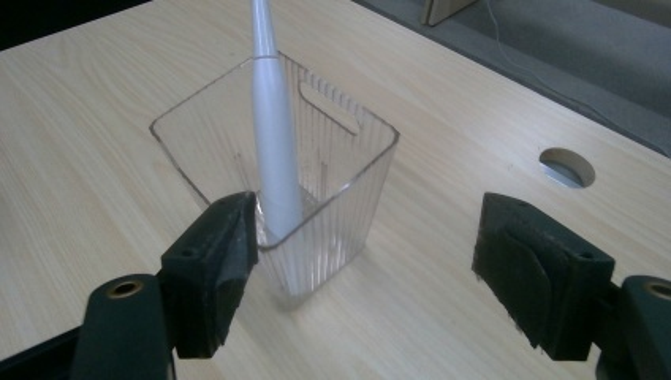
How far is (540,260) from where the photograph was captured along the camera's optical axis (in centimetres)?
7.4

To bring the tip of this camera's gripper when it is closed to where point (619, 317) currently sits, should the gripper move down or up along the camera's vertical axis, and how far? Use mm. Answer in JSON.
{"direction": "down", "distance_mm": 17}

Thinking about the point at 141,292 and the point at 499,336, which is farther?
the point at 499,336

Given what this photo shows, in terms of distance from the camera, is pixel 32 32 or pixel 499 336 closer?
pixel 499 336

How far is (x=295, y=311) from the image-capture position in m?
0.236

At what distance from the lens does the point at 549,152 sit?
1.113 feet

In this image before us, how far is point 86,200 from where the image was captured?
0.938 feet

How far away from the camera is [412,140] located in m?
0.336

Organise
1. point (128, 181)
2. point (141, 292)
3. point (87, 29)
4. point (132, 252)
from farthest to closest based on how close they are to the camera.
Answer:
point (87, 29), point (128, 181), point (132, 252), point (141, 292)

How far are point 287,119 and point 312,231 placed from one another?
78 mm

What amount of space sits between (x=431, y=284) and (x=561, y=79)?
1.679 meters

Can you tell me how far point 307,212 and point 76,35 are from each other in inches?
15.80

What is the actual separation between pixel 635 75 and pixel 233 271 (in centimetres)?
209.5

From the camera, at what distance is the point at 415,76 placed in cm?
39.6

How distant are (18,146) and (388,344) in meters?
0.373

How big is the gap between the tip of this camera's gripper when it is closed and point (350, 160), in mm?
109

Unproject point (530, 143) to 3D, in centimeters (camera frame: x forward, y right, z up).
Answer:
(33.8, 19.3, 4.6)

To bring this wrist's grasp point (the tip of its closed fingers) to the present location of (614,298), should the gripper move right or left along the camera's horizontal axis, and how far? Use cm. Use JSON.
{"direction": "right", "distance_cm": 4.5}

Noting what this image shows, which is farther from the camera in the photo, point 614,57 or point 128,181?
point 614,57

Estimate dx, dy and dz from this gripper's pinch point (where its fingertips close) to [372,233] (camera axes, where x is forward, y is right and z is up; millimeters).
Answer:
(161, 21, -28)

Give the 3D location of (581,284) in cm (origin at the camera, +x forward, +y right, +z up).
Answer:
(6.6, 4.8, -1.8)

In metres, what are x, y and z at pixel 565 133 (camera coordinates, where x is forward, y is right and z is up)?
(0.348, 0.235, 0.057)

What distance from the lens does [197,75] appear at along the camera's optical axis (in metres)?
0.389

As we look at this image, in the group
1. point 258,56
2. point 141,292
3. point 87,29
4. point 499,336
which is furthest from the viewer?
point 87,29

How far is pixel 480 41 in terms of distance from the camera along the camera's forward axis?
5.534 feet

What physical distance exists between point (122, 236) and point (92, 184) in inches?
2.64

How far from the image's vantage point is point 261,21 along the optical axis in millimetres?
200
